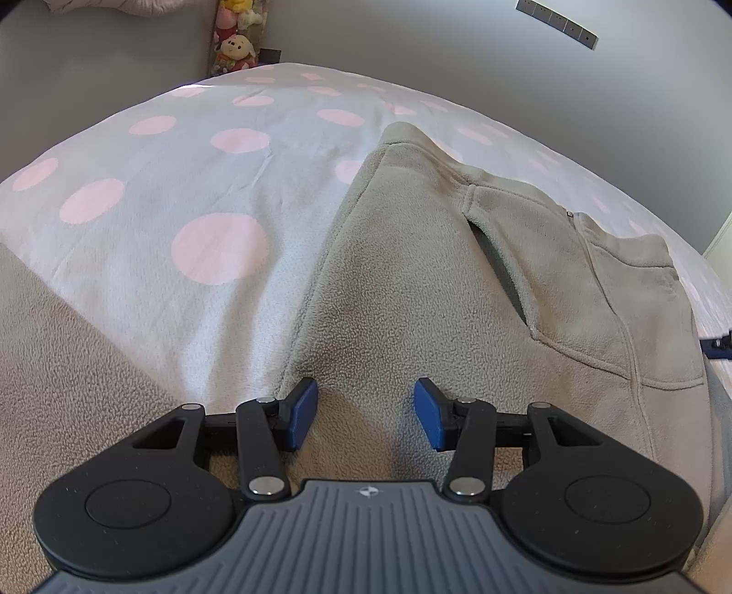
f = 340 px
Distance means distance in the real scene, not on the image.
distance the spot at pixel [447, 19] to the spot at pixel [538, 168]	1.197 m
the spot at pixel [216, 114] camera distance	0.387 m
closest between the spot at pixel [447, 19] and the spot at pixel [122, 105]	the spot at pixel [122, 105]
